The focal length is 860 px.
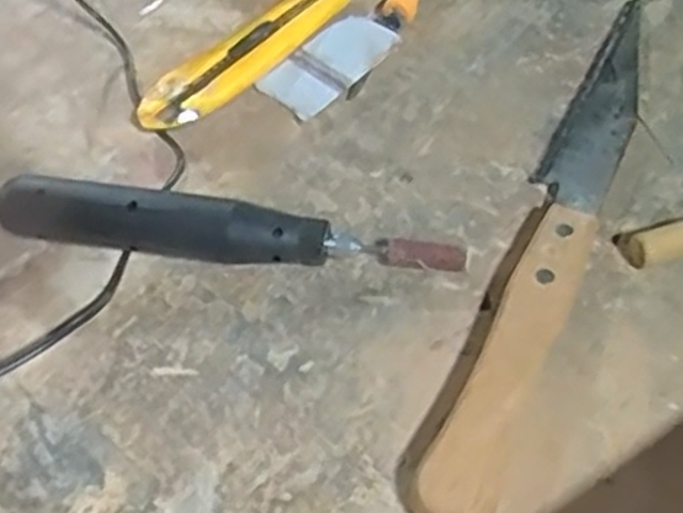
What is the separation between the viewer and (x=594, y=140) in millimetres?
397

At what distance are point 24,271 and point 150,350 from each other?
0.077 meters

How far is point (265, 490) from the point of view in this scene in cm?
31.9

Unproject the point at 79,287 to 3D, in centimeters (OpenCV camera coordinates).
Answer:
(-11.3, 1.3, 38.2)

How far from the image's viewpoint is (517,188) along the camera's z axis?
395mm

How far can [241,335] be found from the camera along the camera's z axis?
0.360m

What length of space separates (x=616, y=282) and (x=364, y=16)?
8.21 inches

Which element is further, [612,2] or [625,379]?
[612,2]

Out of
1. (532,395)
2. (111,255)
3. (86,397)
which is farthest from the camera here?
(111,255)

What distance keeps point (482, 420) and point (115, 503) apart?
135 mm

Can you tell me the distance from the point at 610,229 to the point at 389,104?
132 mm

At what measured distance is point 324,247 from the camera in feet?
1.195

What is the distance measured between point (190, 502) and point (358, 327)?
0.092 metres

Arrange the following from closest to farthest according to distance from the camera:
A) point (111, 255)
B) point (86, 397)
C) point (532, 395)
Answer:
1. point (532, 395)
2. point (86, 397)
3. point (111, 255)

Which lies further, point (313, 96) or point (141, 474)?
point (313, 96)

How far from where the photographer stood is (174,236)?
0.372 meters

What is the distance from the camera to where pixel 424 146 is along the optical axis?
412 mm

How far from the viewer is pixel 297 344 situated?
0.355 metres

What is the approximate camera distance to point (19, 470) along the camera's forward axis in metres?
0.334

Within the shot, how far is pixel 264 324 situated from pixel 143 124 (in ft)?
0.437

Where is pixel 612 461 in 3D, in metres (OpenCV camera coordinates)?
(0.098, 0.074, 0.314)

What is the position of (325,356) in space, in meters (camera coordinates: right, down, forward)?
(-0.006, 0.039, 0.350)

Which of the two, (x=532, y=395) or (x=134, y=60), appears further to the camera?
(x=134, y=60)
